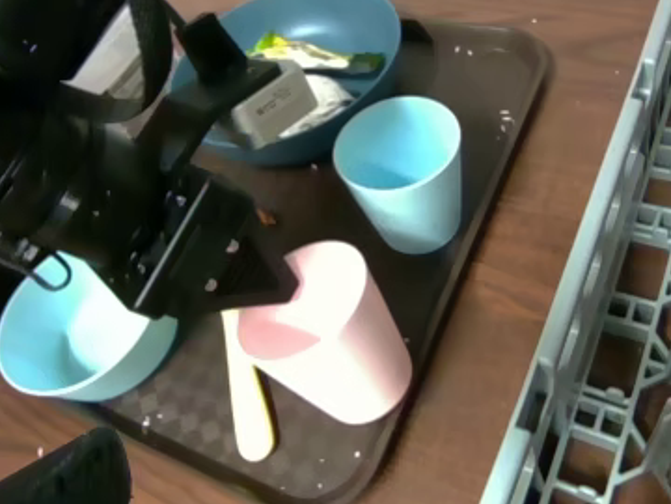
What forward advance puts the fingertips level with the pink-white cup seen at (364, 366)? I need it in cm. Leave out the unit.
19

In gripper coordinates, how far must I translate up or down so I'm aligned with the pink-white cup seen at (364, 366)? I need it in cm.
11 down

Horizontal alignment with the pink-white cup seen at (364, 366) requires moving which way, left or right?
left

